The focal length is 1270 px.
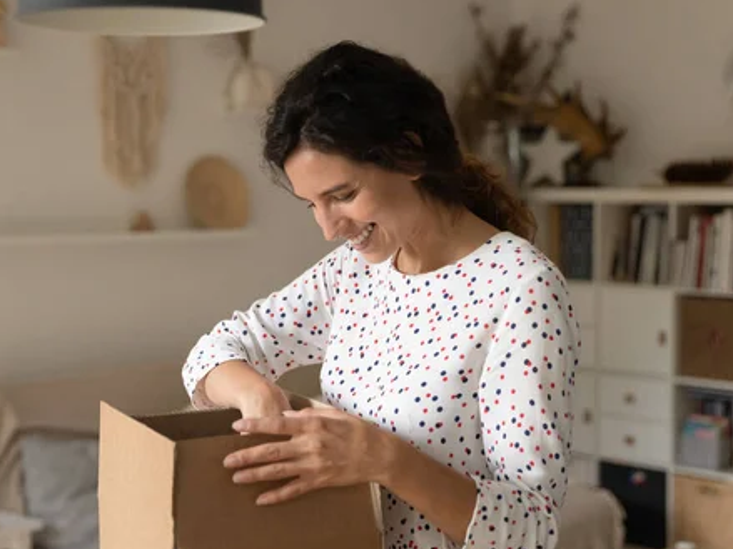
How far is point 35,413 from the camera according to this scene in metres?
3.37

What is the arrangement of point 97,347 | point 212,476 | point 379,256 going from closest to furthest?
point 212,476
point 379,256
point 97,347

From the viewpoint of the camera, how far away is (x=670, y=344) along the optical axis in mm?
4375

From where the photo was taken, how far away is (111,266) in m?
3.78

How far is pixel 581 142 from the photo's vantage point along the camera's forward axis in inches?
185

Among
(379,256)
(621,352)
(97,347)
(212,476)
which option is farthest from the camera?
(621,352)

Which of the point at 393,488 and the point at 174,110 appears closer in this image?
the point at 393,488

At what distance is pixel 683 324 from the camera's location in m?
4.37

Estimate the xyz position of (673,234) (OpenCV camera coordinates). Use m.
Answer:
(1.05, -0.14, 4.38)

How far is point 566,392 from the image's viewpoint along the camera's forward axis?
1.31 m

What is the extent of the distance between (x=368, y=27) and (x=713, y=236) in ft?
4.57

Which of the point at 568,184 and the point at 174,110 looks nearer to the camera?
the point at 174,110

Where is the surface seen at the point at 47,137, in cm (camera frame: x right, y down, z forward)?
(-91, -39, 358)

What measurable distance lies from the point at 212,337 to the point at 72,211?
84.8 inches

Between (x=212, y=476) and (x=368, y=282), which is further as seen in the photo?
(x=368, y=282)

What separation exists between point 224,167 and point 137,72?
1.48 ft

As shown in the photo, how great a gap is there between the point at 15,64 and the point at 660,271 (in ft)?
7.50

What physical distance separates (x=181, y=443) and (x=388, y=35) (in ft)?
11.8

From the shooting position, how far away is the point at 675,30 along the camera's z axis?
4.65m

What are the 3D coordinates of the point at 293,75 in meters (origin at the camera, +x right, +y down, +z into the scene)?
(-0.08, -0.22, 1.40)

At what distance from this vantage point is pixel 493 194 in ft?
4.98

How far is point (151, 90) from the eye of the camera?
3.81 metres

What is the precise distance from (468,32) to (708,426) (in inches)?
68.3
